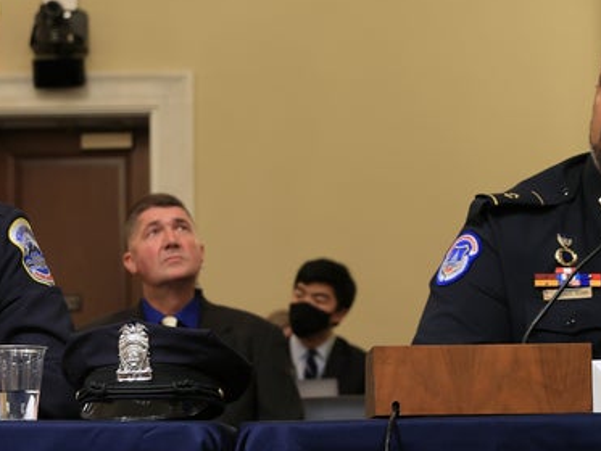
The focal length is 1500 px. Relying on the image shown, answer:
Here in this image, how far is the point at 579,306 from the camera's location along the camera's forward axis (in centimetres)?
276

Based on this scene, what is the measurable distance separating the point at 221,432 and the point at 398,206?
4422 millimetres

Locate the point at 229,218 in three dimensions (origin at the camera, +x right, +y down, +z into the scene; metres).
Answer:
(-0.29, -0.03, 6.12)

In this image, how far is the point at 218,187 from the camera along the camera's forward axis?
6.13 metres

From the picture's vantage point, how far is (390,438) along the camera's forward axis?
1754mm

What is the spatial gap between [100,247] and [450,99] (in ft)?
5.27

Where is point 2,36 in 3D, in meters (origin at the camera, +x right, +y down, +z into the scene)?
(-1.23, -0.78, 6.17)

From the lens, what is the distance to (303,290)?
18.2 ft

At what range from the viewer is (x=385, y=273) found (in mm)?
6080

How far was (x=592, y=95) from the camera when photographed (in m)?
6.10

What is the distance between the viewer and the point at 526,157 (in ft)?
20.0

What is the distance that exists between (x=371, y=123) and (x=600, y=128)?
10.7ft

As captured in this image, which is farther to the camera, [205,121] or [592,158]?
[205,121]

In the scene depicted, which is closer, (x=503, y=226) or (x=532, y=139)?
(x=503, y=226)

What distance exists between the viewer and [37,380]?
1974 mm

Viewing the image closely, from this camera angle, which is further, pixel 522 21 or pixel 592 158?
pixel 522 21

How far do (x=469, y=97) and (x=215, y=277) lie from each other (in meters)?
1.28

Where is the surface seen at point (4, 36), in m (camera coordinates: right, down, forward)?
(-1.23, -0.78, 6.17)

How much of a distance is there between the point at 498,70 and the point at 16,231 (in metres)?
3.70

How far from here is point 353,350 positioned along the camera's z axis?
547 cm

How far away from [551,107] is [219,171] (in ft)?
4.53
